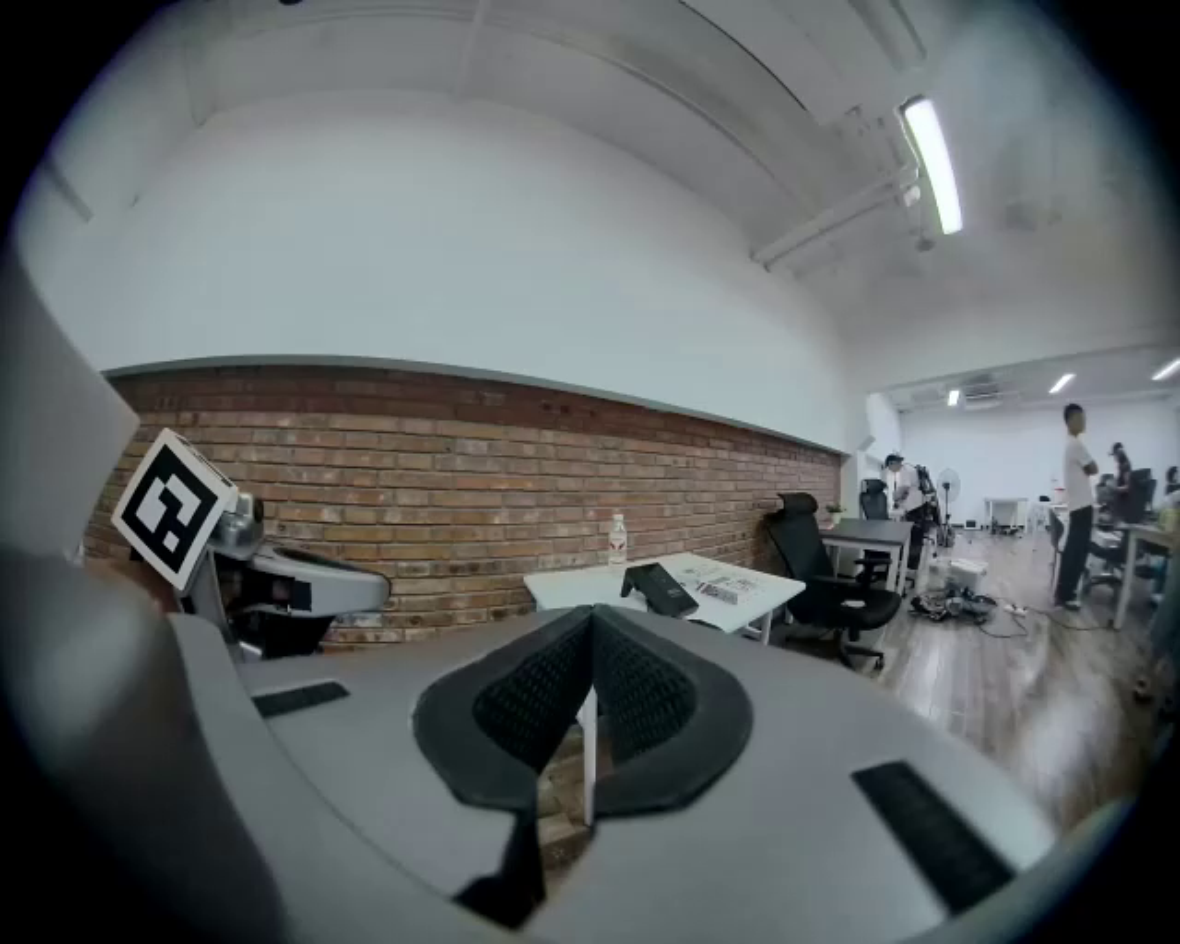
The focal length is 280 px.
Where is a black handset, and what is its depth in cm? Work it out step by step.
Location: (653, 581)
Edge pixels: (625, 573), (697, 607)
Span in the image = √((697 - 625)² + (607 - 573)²) = 80 px
True span ≈ 21.2 cm
Depth = focal length · true span / span in the image = 280 · 21.2 / 80 = 74.2 cm
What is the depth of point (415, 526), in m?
0.82
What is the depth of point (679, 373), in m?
1.18
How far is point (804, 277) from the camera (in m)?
2.02
